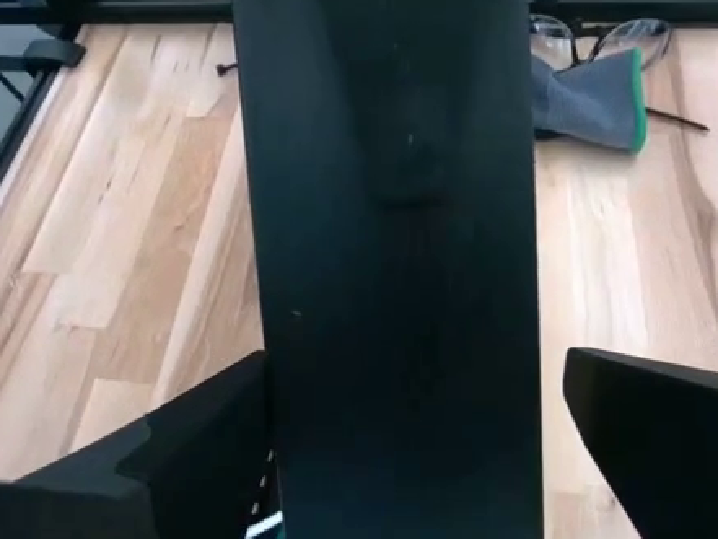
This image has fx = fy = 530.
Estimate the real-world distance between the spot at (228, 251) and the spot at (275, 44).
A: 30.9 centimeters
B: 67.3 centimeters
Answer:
A
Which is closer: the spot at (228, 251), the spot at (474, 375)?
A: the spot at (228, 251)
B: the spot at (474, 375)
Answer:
B
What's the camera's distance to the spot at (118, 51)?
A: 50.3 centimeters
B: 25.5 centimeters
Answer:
A
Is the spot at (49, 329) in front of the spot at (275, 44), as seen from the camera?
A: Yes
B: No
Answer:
B
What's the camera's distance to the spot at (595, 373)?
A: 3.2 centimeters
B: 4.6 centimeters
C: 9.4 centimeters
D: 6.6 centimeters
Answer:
C
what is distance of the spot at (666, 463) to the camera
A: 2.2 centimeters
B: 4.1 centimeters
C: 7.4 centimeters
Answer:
C
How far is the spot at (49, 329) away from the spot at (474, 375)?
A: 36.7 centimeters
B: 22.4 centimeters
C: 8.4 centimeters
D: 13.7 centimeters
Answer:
A
